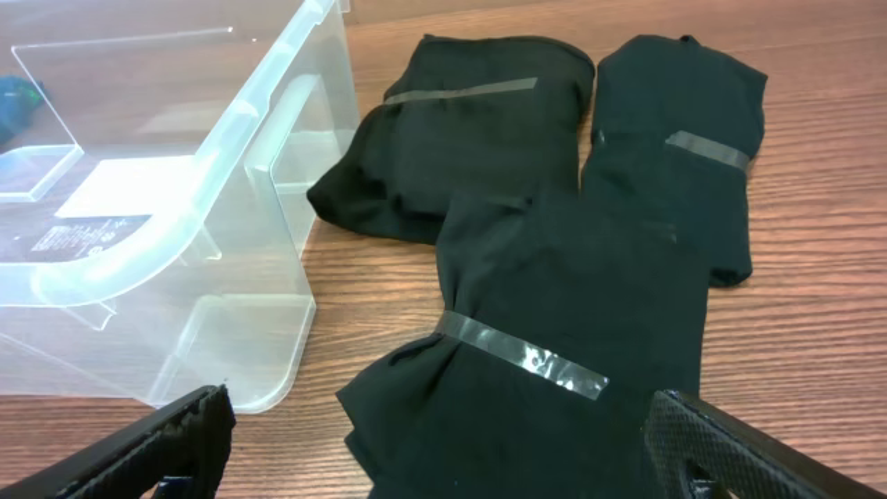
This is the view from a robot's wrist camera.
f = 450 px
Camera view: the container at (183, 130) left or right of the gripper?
Left.

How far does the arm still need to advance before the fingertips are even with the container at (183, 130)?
341 millimetres.

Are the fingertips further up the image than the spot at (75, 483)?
Yes.

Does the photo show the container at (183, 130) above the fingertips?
Yes.

